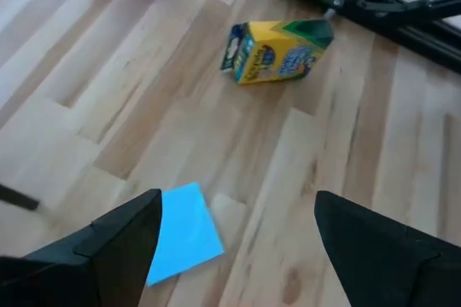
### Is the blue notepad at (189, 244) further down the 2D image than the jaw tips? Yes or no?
Yes.

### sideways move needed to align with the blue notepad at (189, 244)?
3.9 cm left to line up with the blue notepad at (189, 244).

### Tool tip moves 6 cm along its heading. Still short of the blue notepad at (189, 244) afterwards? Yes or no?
Yes.

